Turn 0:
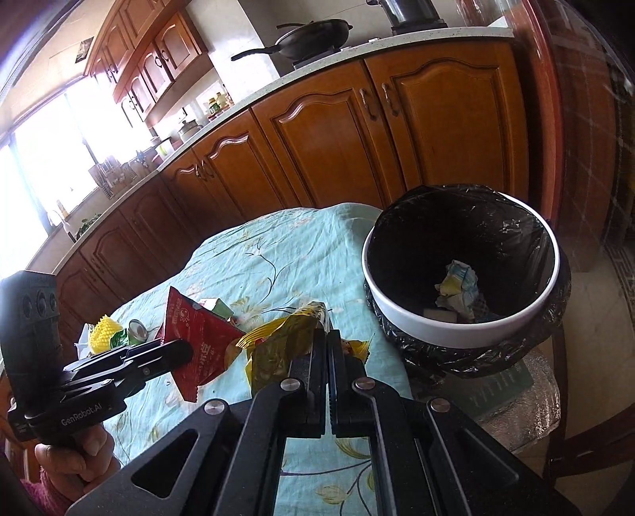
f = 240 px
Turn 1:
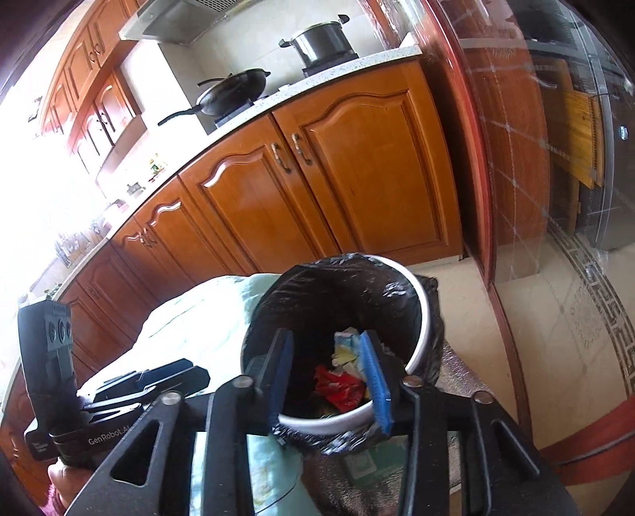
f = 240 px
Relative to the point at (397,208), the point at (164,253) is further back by 13.3 inches.
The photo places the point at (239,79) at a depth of 26.8 inches.
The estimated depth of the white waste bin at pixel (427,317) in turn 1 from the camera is 7.3 inches.
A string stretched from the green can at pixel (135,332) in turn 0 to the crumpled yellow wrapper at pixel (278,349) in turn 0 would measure 15.9 inches.
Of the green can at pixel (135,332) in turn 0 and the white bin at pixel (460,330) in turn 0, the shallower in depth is the white bin.
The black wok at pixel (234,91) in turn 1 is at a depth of 28.0 inches.
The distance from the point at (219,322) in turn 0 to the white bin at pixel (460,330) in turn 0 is 6.9 inches.
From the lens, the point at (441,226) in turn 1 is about 29.8 inches away.
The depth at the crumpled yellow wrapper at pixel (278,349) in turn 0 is 4.5 inches.
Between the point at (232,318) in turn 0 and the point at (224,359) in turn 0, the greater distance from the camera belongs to the point at (232,318) in turn 0.
